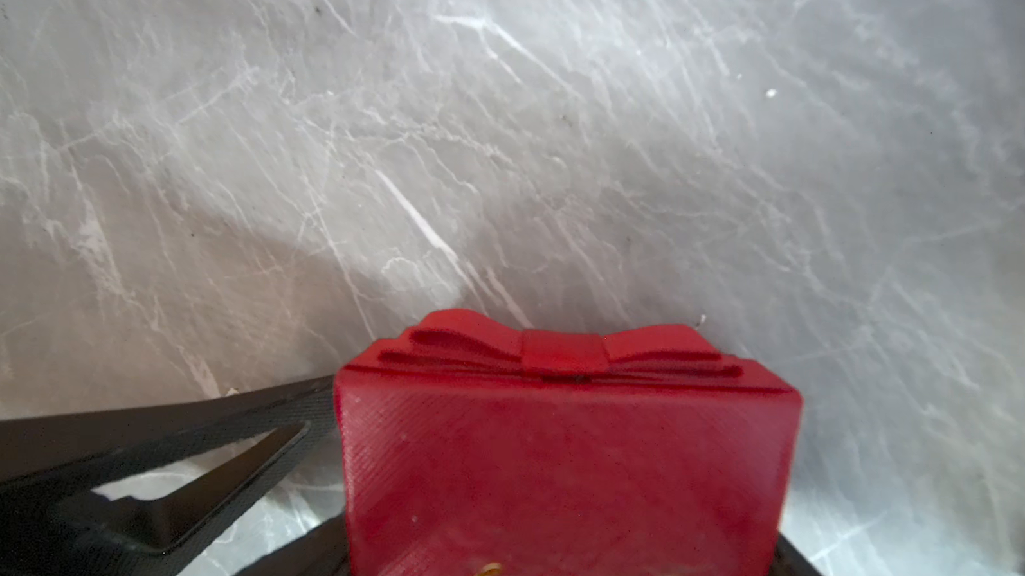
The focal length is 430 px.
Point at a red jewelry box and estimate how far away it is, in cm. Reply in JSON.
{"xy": [567, 472], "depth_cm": 8.0}
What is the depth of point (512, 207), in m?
0.117
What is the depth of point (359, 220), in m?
0.127
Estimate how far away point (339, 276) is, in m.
0.131
